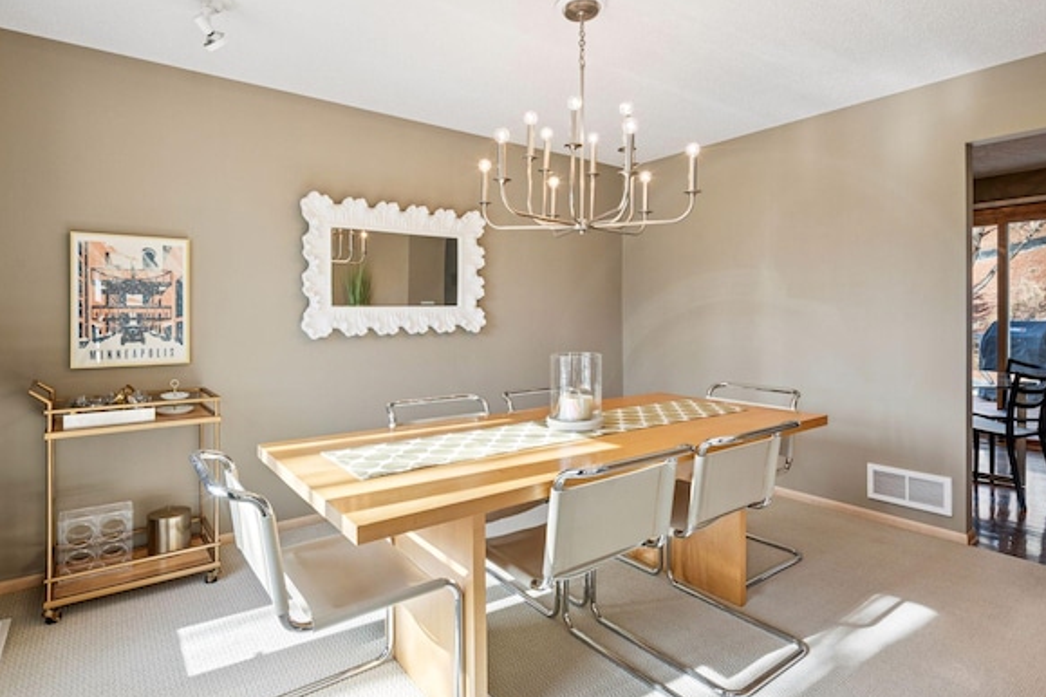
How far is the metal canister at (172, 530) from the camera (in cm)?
267.0
